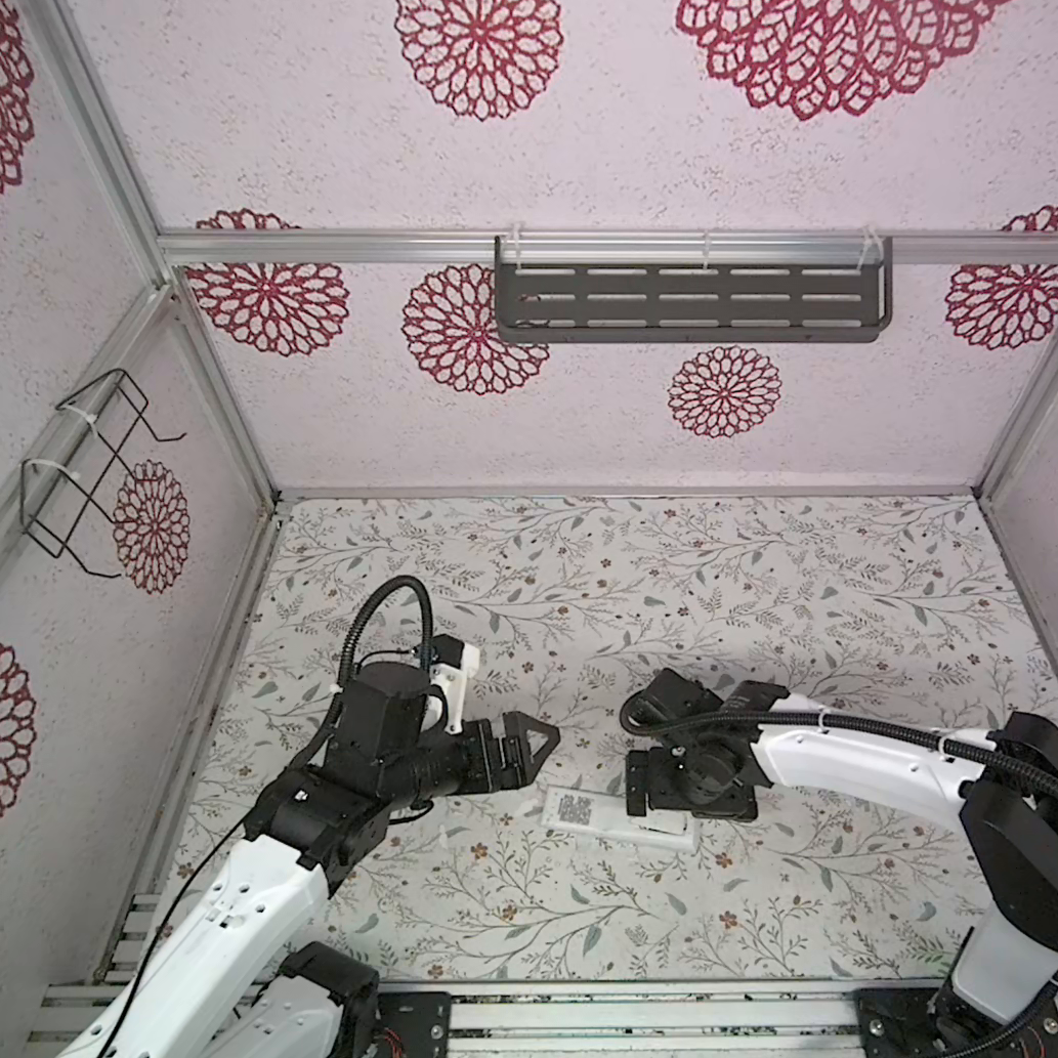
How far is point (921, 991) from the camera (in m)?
0.768
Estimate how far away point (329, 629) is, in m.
1.067
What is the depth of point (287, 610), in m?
1.091
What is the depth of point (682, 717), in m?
0.700
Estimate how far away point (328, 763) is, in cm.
59.8
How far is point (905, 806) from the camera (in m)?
0.535
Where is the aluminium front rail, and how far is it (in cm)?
(415, 1035), 74.5 cm
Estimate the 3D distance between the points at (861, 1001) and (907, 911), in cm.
11.8
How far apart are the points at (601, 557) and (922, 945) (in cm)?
63.9
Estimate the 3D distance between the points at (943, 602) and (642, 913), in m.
0.621
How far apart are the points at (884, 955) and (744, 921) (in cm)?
14.7
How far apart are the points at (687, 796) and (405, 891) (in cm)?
34.1
